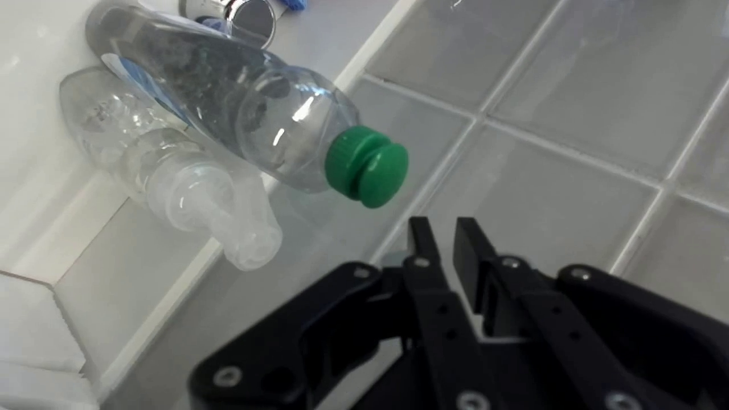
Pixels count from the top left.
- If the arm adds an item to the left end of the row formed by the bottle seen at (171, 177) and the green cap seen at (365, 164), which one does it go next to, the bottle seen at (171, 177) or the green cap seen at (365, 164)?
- the bottle
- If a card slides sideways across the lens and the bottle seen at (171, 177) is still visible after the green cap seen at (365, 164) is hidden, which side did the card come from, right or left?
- right
